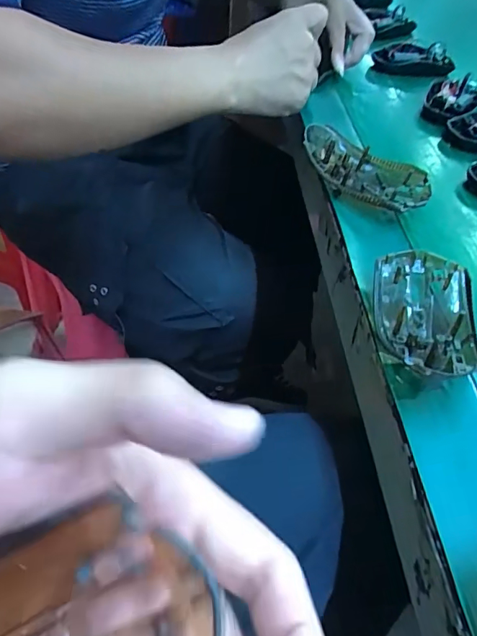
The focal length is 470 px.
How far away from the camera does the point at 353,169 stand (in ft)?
1.31

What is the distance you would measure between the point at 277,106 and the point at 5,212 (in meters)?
0.41

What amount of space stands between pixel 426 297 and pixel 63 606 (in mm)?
265

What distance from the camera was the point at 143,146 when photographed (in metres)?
0.64

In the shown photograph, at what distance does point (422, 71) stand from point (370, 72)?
6.1 centimetres

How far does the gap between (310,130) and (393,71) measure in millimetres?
265

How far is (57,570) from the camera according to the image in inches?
4.64

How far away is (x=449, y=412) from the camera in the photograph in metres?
0.26

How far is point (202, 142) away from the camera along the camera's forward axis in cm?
75.6

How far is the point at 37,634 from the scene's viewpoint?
0.12 m

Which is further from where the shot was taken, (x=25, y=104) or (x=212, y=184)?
(x=212, y=184)

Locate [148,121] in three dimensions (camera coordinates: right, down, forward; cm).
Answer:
(-7.1, -15.5, 36.8)

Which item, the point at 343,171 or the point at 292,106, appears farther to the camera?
the point at 292,106

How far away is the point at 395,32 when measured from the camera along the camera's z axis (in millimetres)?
664

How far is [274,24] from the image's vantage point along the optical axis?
1.401 ft

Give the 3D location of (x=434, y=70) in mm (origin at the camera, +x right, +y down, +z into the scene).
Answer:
(236, -299, 563)

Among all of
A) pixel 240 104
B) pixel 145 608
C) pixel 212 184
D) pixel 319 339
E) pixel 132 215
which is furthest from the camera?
pixel 319 339

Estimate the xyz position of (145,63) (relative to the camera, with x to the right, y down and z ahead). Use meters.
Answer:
(-0.076, -0.207, 0.381)

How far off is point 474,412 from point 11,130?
0.34 m

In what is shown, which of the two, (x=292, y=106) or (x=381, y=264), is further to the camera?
(x=292, y=106)

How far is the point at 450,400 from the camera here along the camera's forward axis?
0.867 feet

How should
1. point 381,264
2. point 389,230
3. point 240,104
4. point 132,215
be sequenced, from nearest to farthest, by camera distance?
point 381,264, point 389,230, point 240,104, point 132,215

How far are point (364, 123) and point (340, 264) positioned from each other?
23.4cm
